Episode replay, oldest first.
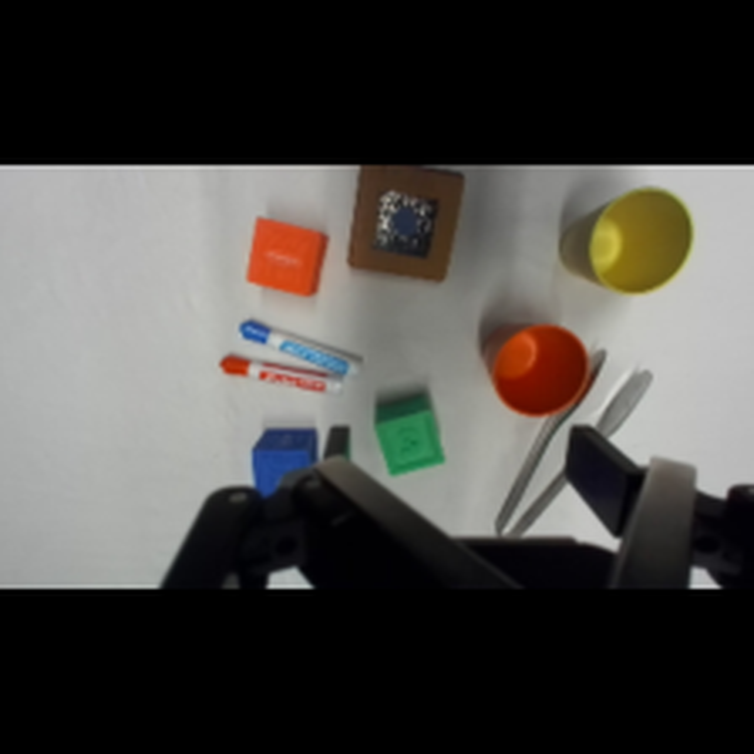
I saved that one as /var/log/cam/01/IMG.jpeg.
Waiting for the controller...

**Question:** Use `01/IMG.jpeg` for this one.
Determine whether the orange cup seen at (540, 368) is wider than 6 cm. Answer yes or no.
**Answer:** yes

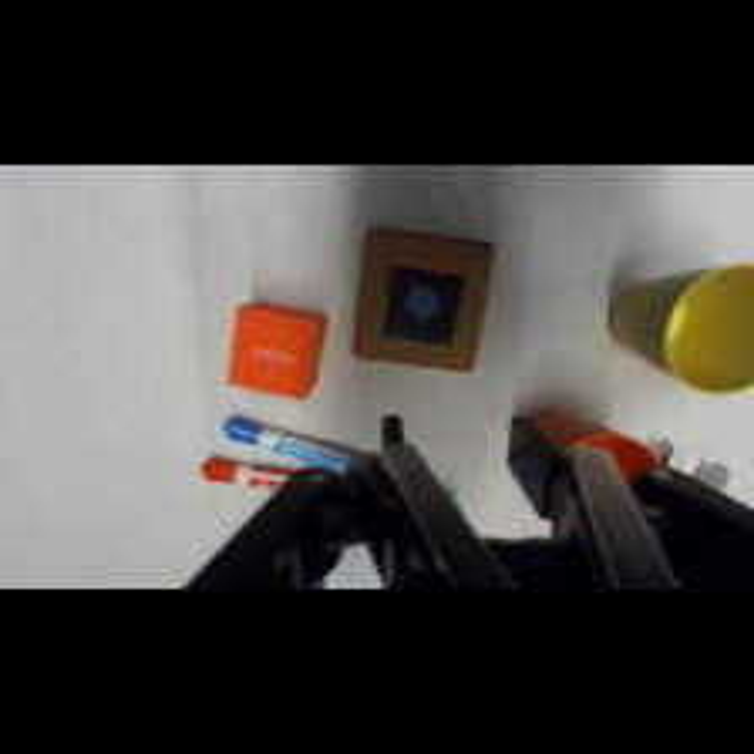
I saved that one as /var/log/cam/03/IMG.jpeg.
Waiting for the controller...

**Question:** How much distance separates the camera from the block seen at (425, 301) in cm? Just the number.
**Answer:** 28.7

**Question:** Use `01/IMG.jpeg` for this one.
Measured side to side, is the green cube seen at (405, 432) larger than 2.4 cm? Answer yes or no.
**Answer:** yes

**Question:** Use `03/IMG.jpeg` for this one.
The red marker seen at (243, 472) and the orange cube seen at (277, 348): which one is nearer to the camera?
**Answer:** orange cube

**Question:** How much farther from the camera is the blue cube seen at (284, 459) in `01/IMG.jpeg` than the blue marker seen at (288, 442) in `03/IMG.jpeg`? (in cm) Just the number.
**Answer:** 6.1

